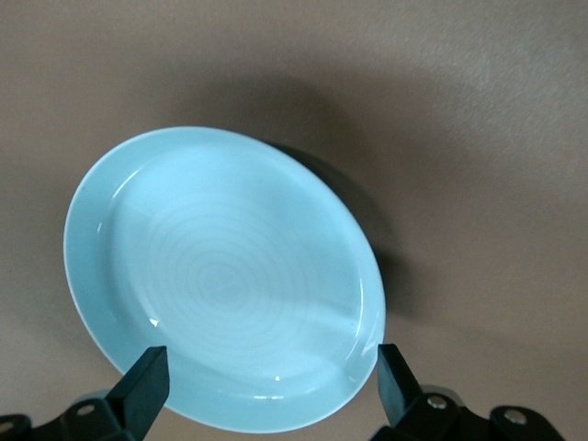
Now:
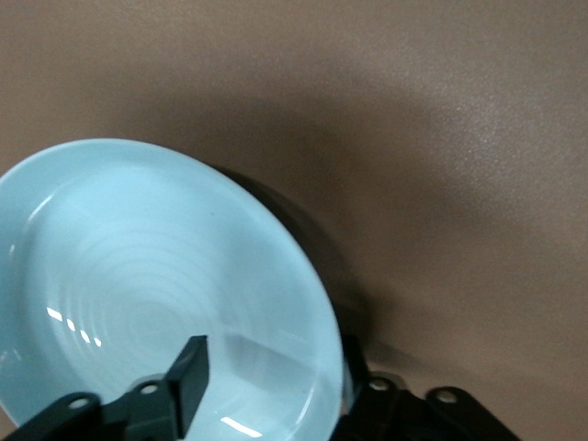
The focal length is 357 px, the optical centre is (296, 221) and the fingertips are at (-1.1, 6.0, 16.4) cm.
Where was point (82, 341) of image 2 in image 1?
[161, 300]
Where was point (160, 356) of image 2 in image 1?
[227, 307]
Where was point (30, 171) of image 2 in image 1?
[109, 164]
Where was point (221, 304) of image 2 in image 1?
[276, 259]
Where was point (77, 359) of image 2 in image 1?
[158, 316]
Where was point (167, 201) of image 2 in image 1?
[222, 175]
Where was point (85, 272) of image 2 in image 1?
[159, 242]
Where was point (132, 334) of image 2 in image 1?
[203, 291]
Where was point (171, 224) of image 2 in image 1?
[227, 194]
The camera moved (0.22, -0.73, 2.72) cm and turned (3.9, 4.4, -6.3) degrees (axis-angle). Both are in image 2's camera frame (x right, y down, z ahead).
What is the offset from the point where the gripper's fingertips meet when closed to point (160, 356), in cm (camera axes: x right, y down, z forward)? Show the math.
Match in image 1: (227, 307)
Lens distortion: small
With the camera's turn undone = (227, 307) rotated by (-3.9, -4.4, 6.3) degrees = (186, 325)
Shift in y = 325 - 356 = -31 px
Pixels from centre = 325 - 221 = 104 px
Depth = (focal length * move down - pixels from centre * move ahead) / shift = (357 * (-0.73) - 104 * 2.72) / (-31) = (-260.61 - 282.88) / (-31) = -543.49 / (-31) = 17.5 cm
Right of the camera = (x - centre x) * depth / focal length = (160 - 296) * 17.5 / 357 = -6.7 cm
Down from the camera = (y - centre y) * depth / focal length = (356 - 221) * 17.5 / 357 = 6.6 cm
Offset = (right, down, depth) - fingertips = (-6.7, 6.6, 17.5) - (-1.1, 6.0, 16.4) = (-5.6, 0.6, 1.1) cm
Between the fingers? no
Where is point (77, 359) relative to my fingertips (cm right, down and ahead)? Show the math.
Match in image 1: (158, 316)
Lens distortion: small
With the camera's turn undone = (158, 316) rotated by (-3.9, -4.4, 6.3) degrees = (111, 328)
Shift in x = 111 - 77 = 34 px
Pixels from centre = 111 - 296 = -185 px
Depth = (focal length * move right - pixels from centre * move ahead) / shift = (357 * 0.22 - (-185) * 2.72) / 34 = (78.54 - (-503.2)) / 34 = 581.74 / 34 = 17.1 cm
Right of the camera = (x - centre x) * depth / focal length = (77 - 296) * 17.1 / 357 = -10.5 cm
Down from the camera = (y - centre y) * depth / focal length = (359 - 221) * 17.1 / 357 = 6.6 cm
Offset = (right, down, depth) - fingertips = (-10.5, 6.6, 17.1) - (-1.1, 6.0, 16.4) = (-9.4, 0.6, 0.7) cm
Between the fingers? no
